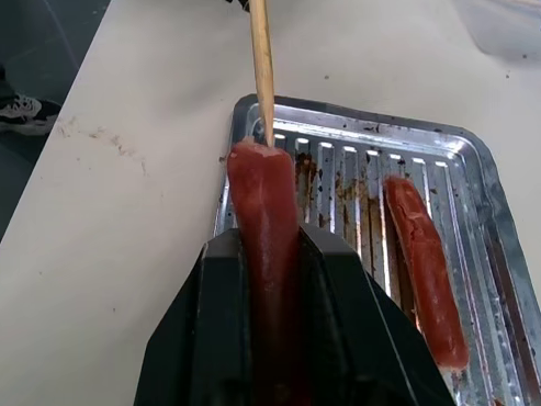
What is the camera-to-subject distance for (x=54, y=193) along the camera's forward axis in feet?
0.628

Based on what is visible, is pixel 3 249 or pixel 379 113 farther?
pixel 379 113

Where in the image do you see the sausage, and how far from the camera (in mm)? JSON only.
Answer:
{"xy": [267, 225], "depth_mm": 86}

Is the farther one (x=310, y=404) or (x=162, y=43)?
(x=162, y=43)

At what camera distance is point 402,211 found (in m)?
0.201

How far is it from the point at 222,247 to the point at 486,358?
14.8cm

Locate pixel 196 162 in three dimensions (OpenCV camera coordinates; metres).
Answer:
(-0.036, -0.020, 0.213)

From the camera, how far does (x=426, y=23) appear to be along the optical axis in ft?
1.019

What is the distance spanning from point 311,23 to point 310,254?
242 mm

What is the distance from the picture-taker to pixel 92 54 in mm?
240

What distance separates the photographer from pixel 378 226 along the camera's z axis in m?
0.208

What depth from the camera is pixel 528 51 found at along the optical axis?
12.32 inches

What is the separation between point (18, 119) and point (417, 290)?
3.640 feet

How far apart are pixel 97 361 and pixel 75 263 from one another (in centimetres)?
4.2

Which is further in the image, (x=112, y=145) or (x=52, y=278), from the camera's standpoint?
(x=112, y=145)

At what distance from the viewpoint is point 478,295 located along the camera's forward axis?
19.7cm

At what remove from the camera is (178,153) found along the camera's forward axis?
215 millimetres

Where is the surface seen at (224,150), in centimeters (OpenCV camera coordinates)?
(-2.4, -2.7, 22.0)
